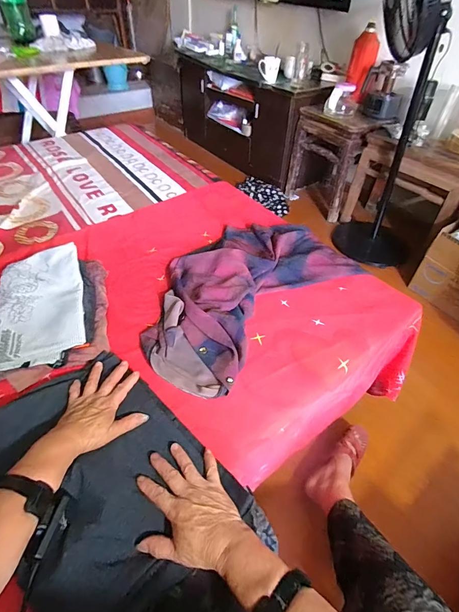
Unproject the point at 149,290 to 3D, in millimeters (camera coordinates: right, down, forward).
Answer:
(-186, -37, 808)

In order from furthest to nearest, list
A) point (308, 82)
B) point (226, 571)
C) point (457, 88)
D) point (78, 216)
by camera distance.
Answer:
point (308, 82), point (457, 88), point (78, 216), point (226, 571)

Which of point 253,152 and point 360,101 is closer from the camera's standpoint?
point 360,101

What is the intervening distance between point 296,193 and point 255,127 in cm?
54.6

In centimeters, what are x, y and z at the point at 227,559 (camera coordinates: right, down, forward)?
(-0.1, 30.3, 41.6)

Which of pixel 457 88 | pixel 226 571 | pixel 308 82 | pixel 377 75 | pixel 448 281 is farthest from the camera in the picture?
pixel 308 82

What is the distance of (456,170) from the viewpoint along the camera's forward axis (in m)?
1.54

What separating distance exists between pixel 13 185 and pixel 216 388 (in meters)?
1.04

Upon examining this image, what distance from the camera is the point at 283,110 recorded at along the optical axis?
206.0 cm

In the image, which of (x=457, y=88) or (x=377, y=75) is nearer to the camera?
(x=457, y=88)

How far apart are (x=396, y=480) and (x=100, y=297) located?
0.98m

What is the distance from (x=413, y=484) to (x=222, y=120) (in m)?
2.42

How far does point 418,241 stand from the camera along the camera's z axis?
5.350ft

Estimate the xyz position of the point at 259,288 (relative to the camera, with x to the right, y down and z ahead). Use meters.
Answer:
(0.073, -0.044, 0.810)

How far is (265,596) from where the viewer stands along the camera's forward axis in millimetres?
375

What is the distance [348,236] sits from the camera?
197.5 cm

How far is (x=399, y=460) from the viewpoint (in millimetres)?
1032

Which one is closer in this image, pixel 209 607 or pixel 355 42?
pixel 209 607

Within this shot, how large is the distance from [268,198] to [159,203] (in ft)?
4.13

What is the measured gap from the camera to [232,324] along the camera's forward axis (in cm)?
70.3

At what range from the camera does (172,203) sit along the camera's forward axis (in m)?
1.11

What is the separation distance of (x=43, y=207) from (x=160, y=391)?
0.79m

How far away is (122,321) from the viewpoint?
72.8 centimetres
